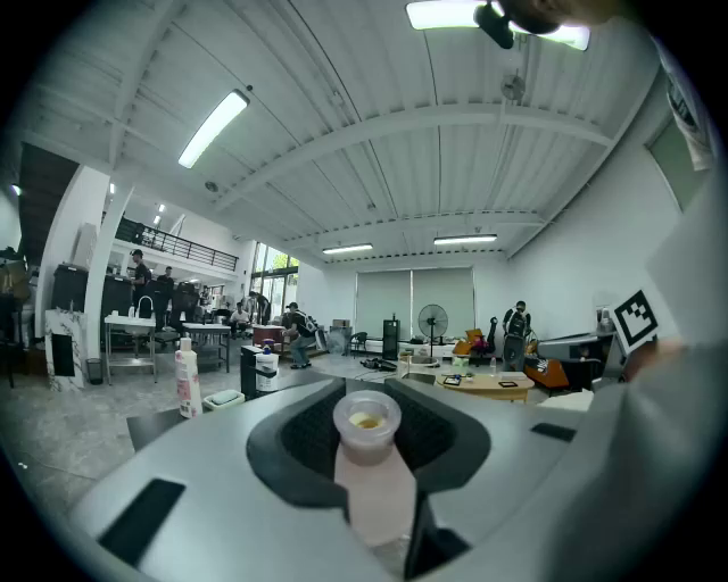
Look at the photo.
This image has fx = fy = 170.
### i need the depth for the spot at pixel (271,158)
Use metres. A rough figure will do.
Depth: 1.7 metres.

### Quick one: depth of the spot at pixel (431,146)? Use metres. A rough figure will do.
It's 1.5 metres away.

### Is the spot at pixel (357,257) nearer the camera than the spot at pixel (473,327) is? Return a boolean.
False

